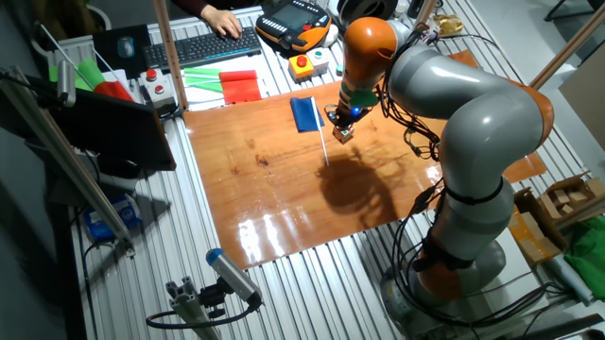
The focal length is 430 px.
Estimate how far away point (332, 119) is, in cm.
128.6
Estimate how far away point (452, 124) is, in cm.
75.8
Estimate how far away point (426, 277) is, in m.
0.97
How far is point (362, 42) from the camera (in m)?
0.98
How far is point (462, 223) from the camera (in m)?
0.88
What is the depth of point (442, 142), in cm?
77.5
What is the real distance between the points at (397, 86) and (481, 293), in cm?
50.5
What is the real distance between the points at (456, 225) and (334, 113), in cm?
53.3
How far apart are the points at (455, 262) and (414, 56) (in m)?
0.44
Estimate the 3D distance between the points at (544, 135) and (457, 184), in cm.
16.8
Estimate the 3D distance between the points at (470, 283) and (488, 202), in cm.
23.3
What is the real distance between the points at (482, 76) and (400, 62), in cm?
16.5
